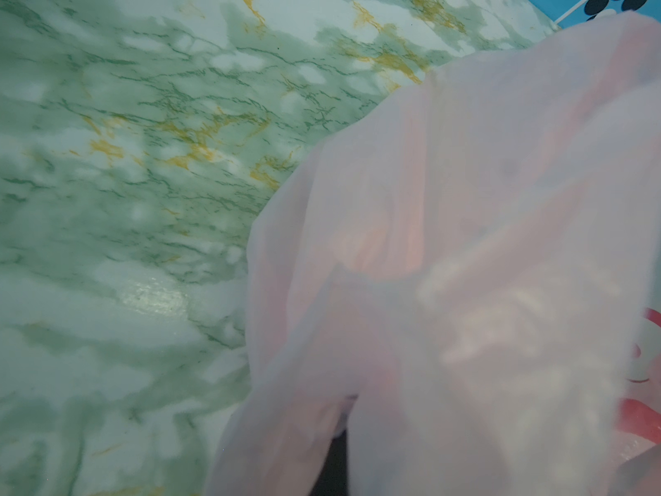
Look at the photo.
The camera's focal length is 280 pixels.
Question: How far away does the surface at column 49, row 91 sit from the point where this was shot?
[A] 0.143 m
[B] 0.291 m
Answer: [A]

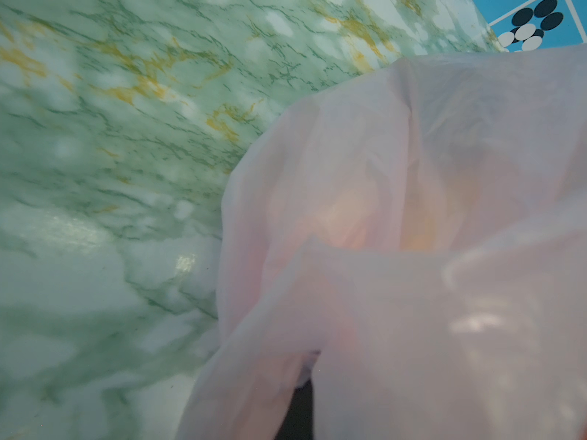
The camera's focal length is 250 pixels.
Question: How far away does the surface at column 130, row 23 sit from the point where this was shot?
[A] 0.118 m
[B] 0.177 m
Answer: [A]

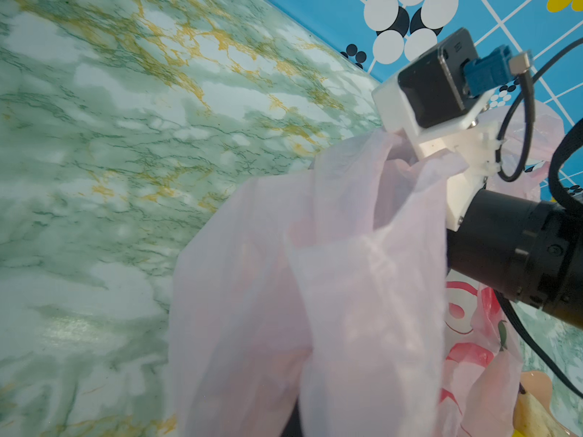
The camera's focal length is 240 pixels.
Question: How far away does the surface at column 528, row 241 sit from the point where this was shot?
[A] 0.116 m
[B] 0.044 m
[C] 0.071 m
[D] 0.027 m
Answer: [A]

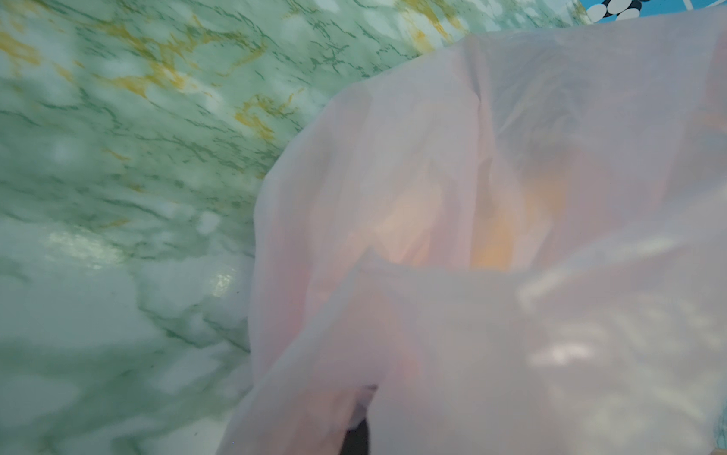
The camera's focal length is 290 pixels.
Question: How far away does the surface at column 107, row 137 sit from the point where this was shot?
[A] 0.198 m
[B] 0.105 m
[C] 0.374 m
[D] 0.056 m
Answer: [B]

